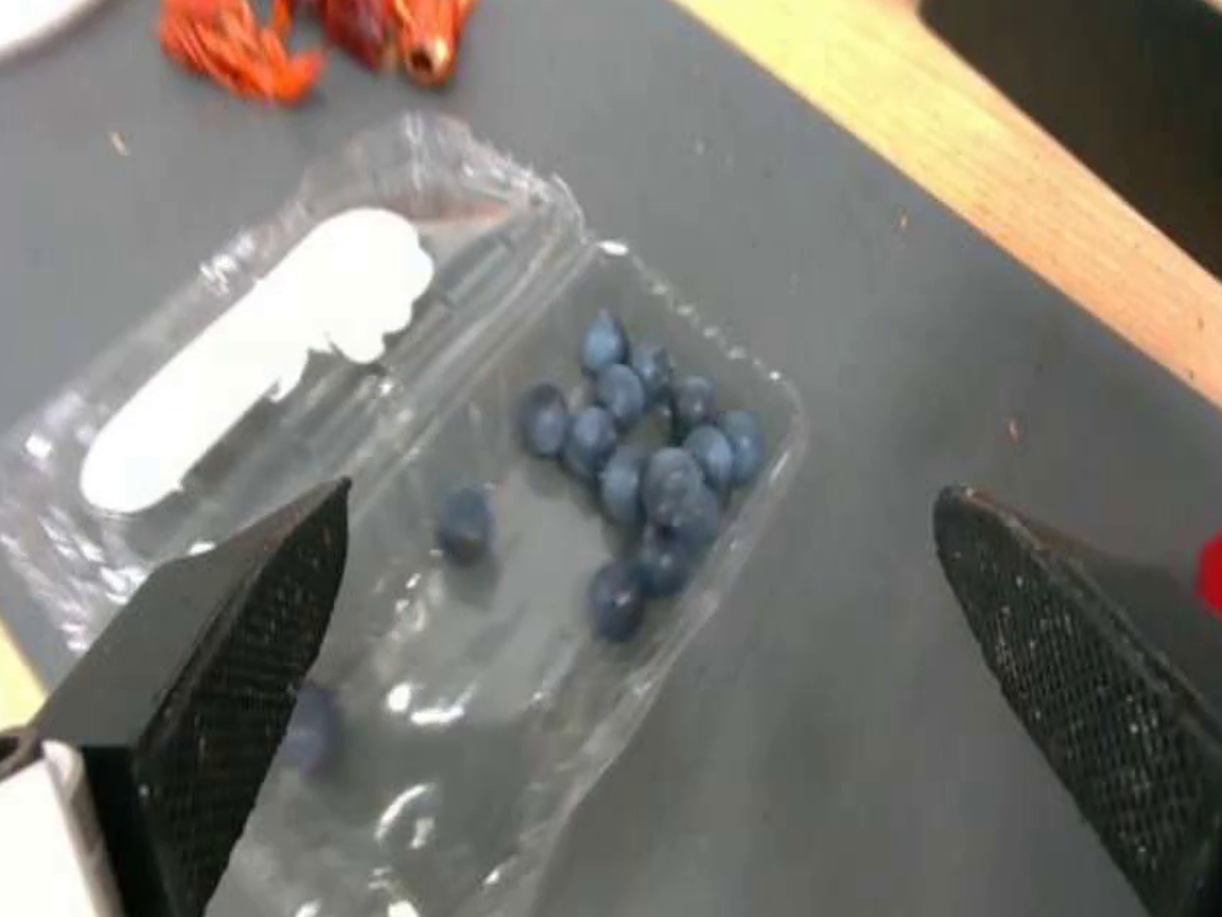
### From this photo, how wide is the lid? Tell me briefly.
Around 3.8 in, I'd say.

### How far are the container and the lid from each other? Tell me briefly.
Looks like 4.6 in.

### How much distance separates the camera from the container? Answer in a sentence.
It's 10.0 in away.

